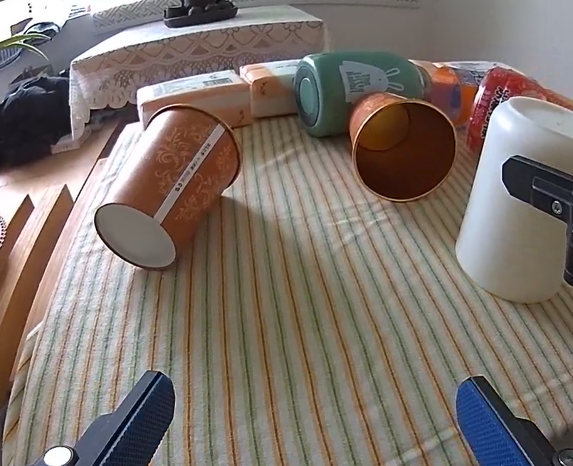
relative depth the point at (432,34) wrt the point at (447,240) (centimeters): 142.1
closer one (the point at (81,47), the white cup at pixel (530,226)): white cup at pixel (530,226)
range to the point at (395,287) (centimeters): 20.1
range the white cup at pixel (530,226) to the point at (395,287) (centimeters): 7.9
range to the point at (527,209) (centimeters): 15.7
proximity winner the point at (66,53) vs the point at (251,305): point at (251,305)
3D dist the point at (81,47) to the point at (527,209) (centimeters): 186.5
